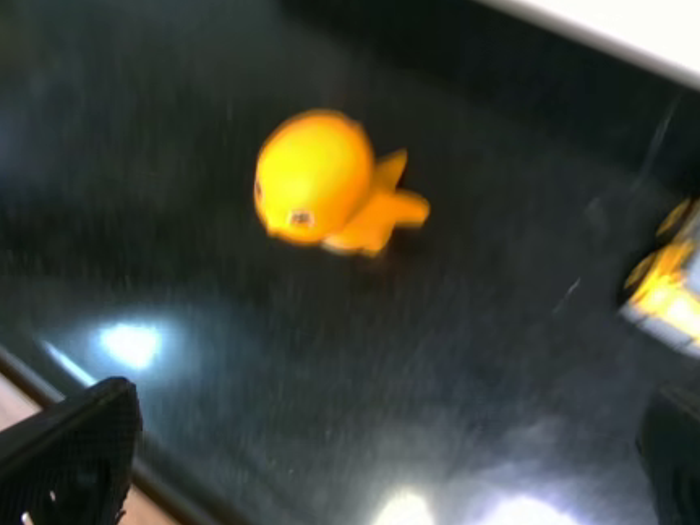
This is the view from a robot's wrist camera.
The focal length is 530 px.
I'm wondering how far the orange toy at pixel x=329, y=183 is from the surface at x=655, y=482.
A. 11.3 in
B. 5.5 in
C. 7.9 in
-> C. 7.9 in
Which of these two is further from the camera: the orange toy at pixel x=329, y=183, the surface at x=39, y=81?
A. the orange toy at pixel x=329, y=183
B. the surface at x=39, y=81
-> B. the surface at x=39, y=81
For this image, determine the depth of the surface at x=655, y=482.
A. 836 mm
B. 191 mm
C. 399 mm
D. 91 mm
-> D. 91 mm
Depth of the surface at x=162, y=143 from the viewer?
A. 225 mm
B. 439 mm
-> B. 439 mm
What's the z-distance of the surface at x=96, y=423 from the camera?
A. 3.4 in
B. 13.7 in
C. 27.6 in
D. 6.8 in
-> A. 3.4 in
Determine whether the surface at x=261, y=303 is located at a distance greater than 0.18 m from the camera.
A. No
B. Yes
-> B. Yes
